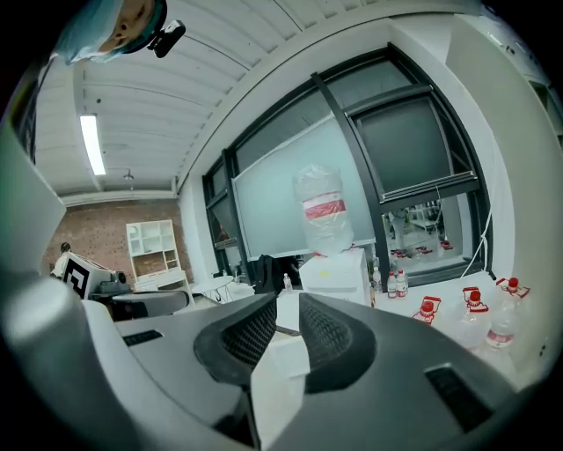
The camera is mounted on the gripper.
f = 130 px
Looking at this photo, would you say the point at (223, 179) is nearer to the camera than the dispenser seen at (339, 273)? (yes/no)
No
